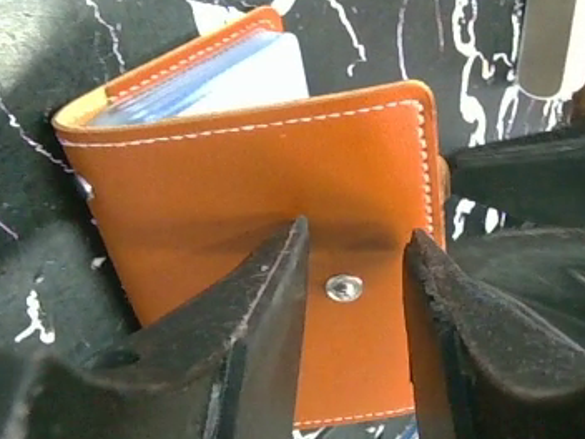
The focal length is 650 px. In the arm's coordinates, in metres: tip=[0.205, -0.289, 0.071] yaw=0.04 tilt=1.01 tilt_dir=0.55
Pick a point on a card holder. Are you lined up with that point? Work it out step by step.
Card holder: pixel (190, 192)
Where the gripper would land, going straight down: (352, 238)
Offset right in the image ≈ -0.022 m
Offset up in the image ≈ 0.012 m
Image right, in the arm's axes = (cos(yaw), sin(yaw)) = (cos(0.04), sin(0.04)) = (0.999, 0.040)
Image up, in the arm's axes = (-sin(yaw), cos(yaw)) = (-0.040, 0.999)
Move = offset right × image right + offset up × image up = -0.022 × (0.999, 0.040) + 0.012 × (-0.040, 0.999) = (-0.022, 0.011) m
Goal = tip + move = (0.205, -0.289) + (-0.022, 0.011) = (0.183, -0.278) m
Distance to move = √((-0.022)² + 0.011²) = 0.025 m
Lined up (within 0.02 m)? 0.025 ≥ 0.02, so no
